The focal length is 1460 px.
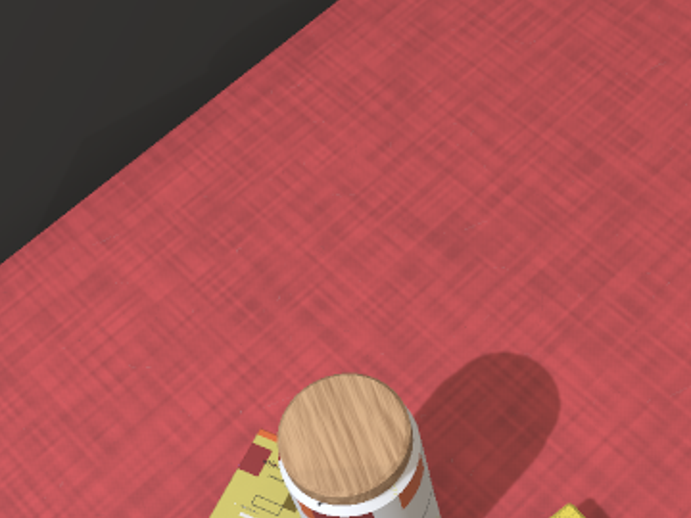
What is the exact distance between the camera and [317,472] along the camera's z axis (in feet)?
2.27

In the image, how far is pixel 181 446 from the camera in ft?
2.89

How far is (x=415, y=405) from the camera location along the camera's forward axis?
2.854ft

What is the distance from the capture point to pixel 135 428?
2.921ft

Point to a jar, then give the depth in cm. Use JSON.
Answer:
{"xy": [361, 482], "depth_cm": 68.7}

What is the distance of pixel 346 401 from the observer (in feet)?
2.33
